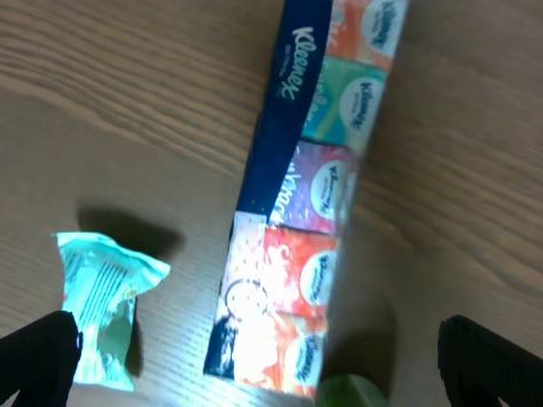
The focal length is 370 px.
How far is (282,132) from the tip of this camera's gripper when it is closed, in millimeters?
148

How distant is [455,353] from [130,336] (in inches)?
10.20

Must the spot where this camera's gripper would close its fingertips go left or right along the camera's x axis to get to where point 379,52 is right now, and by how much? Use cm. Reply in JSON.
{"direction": "right", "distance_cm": 6.9}

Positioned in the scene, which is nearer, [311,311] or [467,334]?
[467,334]

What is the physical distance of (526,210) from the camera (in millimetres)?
283

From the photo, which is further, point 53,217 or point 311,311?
point 53,217

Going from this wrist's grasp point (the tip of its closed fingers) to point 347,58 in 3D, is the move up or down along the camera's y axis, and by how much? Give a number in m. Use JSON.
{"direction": "up", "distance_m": 0.121}

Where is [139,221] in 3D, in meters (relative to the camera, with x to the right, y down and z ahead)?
(-0.103, 0.014, 0.283)

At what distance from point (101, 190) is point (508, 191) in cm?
31.2

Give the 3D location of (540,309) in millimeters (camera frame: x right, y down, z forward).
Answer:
(205, 81, 286)

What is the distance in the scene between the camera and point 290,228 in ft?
0.741

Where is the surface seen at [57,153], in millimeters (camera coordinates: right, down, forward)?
(-168, -39, 281)

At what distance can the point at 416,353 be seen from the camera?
0.287 m

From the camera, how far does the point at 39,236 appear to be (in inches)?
11.14

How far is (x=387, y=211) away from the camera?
283 millimetres

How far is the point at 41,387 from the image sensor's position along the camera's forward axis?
0.081 metres

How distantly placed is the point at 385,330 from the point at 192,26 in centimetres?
27.7

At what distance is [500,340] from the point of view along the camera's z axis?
7.8cm

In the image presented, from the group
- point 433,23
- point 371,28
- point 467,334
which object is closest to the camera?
point 467,334

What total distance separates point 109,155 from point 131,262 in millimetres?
89

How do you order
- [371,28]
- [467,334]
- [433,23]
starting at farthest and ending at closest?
[433,23]
[371,28]
[467,334]

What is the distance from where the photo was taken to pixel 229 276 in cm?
22.9

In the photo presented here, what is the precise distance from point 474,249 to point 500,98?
4.53 inches

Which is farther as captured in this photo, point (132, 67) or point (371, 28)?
point (132, 67)

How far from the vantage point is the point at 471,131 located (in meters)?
0.281

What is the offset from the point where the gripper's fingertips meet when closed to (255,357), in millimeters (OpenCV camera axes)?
(-6, 63, 136)

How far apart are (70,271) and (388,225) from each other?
23.0 cm
